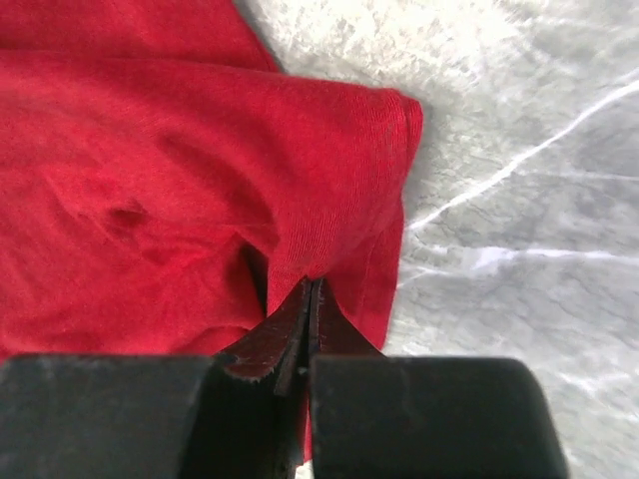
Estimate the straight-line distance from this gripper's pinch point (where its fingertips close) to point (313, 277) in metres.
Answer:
0.014

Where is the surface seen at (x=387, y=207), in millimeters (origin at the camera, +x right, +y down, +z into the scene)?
(20, -10, 130)

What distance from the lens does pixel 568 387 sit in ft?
0.559

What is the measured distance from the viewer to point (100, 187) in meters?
0.153

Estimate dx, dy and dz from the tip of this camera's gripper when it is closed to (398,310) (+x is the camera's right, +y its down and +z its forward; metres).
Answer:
(0.036, 0.013, 0.018)

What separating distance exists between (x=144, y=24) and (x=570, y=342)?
194 mm

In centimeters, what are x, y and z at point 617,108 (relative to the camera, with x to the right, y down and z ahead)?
(8.3, -3.7, 11.1)

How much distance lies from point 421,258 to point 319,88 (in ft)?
0.243

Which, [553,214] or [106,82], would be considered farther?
[553,214]

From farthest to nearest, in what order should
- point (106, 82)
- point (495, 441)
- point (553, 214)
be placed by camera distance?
1. point (553, 214)
2. point (106, 82)
3. point (495, 441)

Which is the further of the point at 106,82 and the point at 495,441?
the point at 106,82

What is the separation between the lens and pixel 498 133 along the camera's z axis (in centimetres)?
12.1

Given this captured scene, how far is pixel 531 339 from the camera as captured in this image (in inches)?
6.33

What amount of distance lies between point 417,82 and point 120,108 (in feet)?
0.289

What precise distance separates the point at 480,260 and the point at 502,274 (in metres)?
0.010

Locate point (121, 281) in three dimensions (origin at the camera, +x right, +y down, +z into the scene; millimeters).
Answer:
(-100, 21, 189)

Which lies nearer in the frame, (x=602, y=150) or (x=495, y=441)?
(x=495, y=441)

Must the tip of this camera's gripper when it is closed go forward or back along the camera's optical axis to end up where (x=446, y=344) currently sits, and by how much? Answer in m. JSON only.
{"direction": "forward", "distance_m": 0.022}

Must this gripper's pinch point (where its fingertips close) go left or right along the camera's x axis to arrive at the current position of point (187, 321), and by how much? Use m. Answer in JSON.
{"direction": "left", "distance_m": 0.050}

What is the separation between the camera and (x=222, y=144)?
0.116 meters

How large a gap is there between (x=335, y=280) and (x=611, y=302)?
0.103 metres

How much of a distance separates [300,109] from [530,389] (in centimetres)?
9.9

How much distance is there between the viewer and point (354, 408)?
31 mm

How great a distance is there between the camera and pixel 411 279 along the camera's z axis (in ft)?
0.516

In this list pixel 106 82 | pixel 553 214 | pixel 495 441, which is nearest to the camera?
pixel 495 441

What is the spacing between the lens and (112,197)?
0.151 metres

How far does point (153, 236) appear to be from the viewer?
0.169 m
